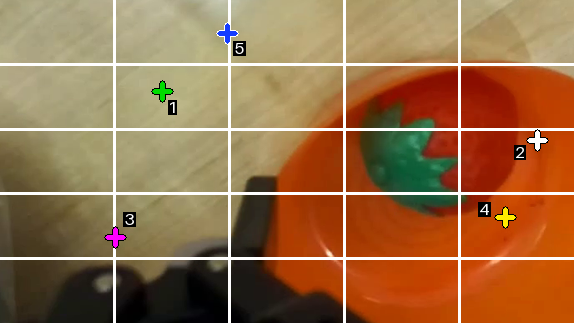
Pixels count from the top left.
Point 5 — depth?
19.2 cm
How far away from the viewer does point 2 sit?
20.0 cm
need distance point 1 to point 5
2.9 cm
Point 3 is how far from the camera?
22.2 cm
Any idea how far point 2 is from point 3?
14.9 cm
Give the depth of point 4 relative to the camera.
21.3 cm
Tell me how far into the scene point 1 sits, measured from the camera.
19.9 cm
